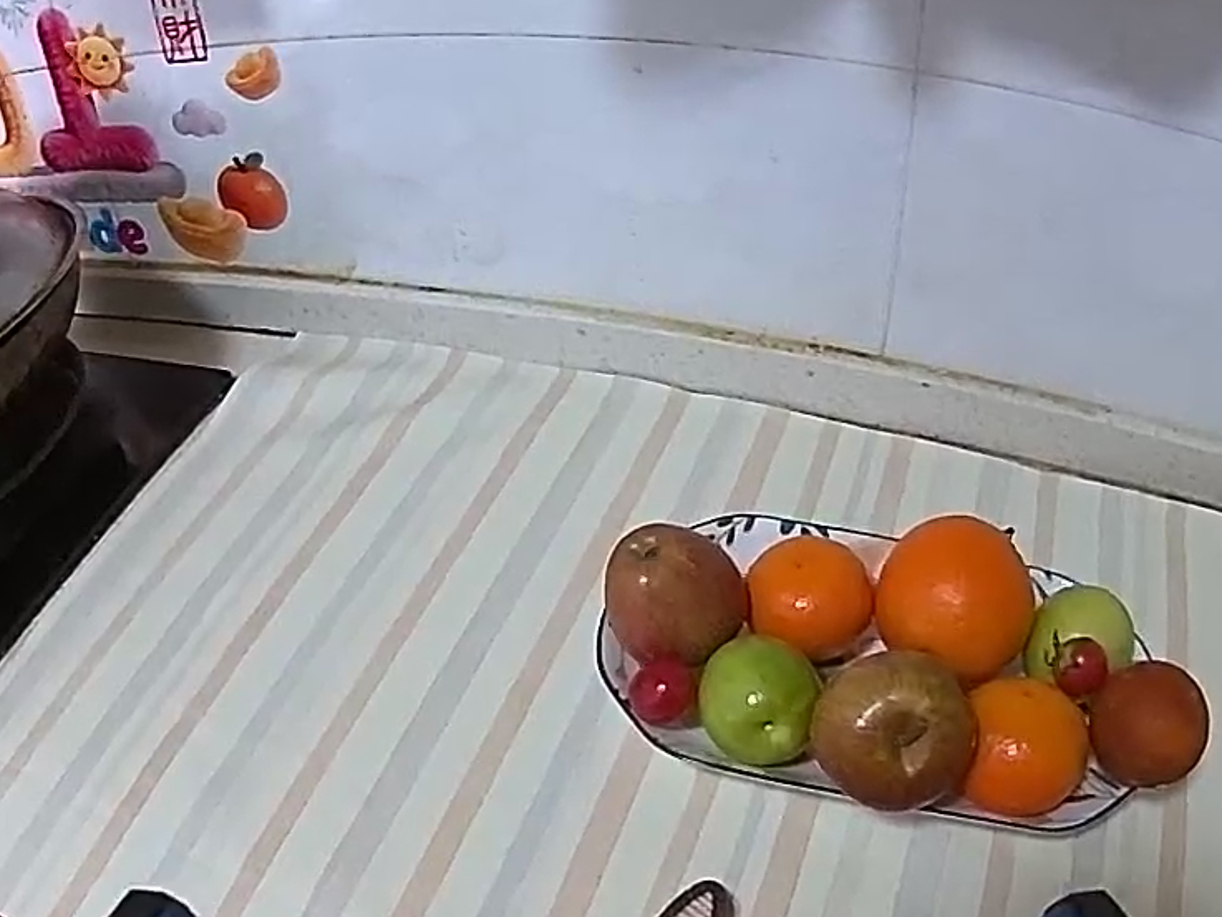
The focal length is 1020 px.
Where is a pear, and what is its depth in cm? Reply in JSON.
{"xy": [677, 592], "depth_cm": 44.5}
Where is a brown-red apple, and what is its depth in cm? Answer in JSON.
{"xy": [892, 730], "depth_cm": 38.2}
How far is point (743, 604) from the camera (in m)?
0.467
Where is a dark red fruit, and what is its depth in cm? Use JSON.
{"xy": [1149, 722], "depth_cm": 38.4}
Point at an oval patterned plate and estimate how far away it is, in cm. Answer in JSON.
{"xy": [1080, 805], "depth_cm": 41.4}
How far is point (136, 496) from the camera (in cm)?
61.2
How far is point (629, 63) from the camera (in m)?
0.504
